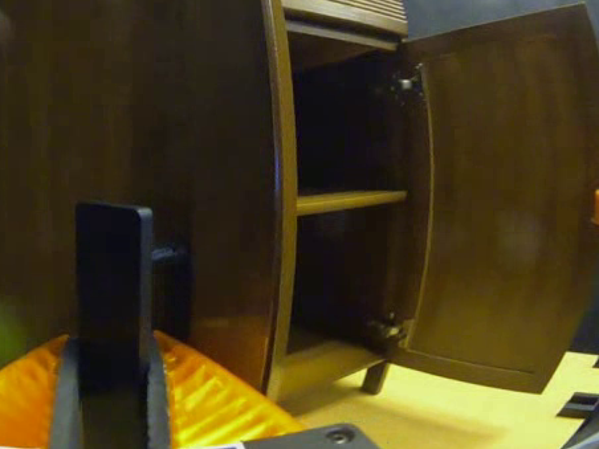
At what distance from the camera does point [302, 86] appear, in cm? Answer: Approximately 72 centimeters.
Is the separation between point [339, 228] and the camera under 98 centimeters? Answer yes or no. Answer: yes
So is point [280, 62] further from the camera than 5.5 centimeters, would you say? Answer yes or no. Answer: yes
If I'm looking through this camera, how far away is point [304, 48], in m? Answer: It's roughly 0.52 meters from the lens.
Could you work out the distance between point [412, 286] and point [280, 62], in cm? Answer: I'd say 55 centimeters.
